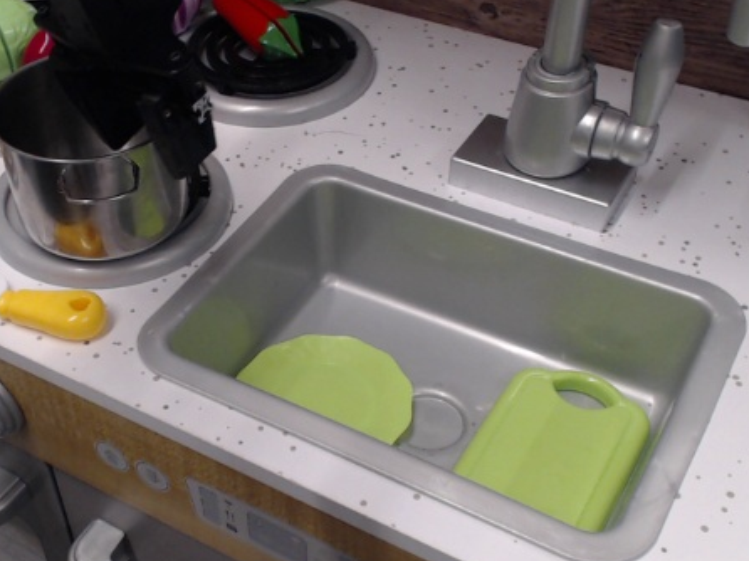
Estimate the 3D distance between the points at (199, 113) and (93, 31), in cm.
5.4
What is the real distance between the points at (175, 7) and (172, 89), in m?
0.040
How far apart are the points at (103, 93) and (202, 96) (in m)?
0.077
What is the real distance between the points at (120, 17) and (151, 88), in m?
0.031
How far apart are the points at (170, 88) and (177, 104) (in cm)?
0.8
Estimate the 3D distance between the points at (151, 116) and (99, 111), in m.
0.061
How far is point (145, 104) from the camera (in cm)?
43.4
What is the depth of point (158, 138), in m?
0.448
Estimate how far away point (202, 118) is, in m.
0.435
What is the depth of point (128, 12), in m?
0.427
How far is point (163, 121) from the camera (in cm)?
43.6
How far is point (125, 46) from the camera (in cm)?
43.3
